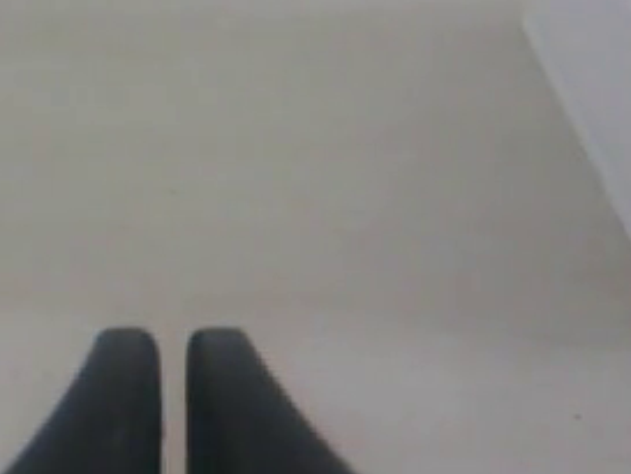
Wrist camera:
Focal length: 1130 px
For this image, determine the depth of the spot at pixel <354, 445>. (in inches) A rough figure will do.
13 in.
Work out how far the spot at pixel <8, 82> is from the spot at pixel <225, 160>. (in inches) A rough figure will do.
4 in.
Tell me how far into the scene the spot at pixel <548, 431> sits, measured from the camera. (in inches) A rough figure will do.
13 in.
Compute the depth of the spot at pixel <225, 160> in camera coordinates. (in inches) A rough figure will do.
17 in.
